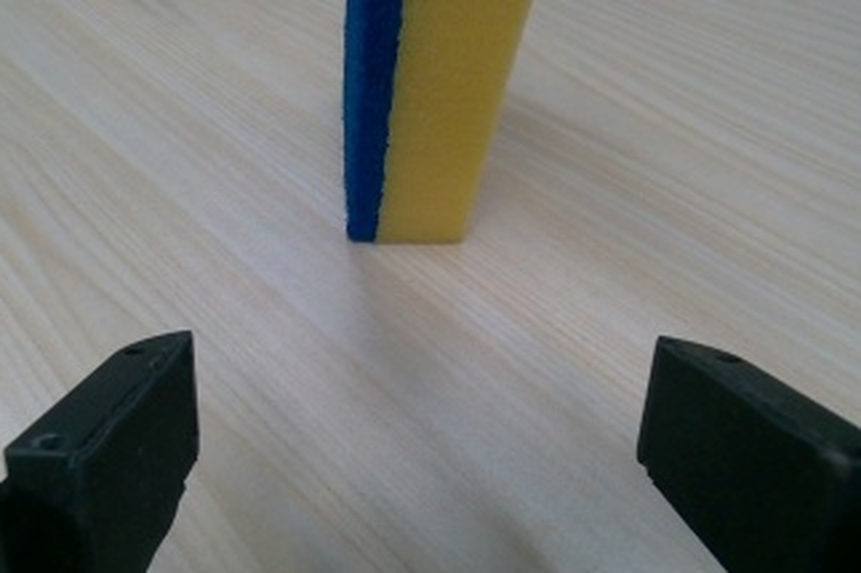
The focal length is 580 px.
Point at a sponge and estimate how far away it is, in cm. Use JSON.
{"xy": [430, 46], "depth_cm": 11.7}
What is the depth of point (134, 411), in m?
0.072
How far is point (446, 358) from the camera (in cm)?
15.0
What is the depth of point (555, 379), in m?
0.148
